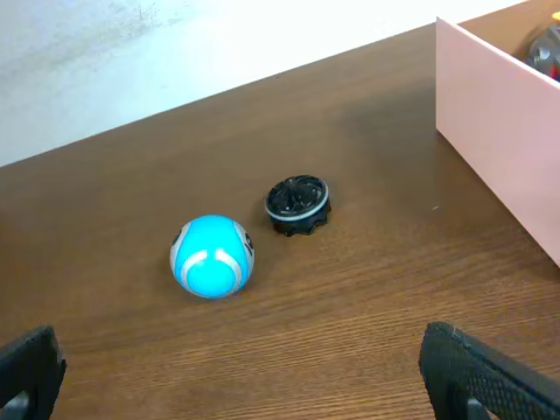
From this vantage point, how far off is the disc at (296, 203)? 307 millimetres
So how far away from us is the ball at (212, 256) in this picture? 247 millimetres
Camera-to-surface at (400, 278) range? 256 millimetres
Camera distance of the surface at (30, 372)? 77 millimetres
